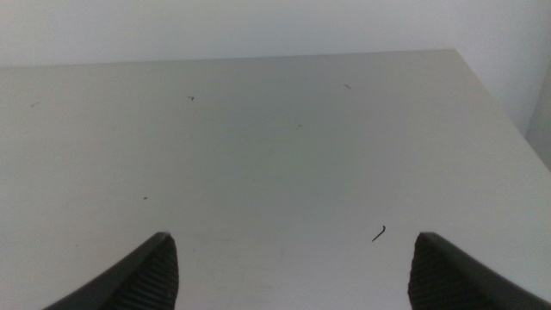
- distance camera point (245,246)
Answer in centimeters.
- Approx. 31.1 cm.
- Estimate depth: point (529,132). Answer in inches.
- Approx. 26.8 in.
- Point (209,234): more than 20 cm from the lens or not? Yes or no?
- Yes.
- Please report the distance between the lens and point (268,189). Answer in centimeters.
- Approx. 36.4 cm.
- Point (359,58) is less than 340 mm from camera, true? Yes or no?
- No.
